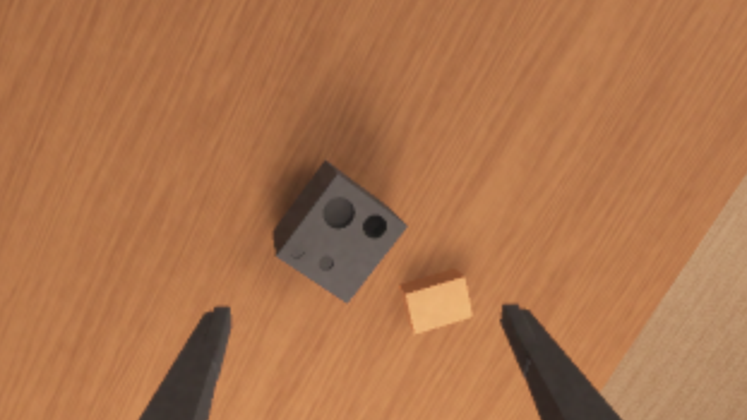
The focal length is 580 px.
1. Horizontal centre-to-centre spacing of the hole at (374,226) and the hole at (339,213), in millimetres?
30mm
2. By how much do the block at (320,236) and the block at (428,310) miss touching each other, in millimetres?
55mm
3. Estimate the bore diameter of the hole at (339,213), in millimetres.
24mm
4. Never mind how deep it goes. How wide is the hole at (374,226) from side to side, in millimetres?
19mm
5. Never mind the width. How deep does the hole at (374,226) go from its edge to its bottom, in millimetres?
23mm
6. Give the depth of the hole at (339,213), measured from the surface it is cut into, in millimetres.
12mm
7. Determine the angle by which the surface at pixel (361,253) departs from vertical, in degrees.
90°
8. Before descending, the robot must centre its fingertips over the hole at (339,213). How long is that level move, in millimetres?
41mm
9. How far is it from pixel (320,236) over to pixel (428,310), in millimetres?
140mm
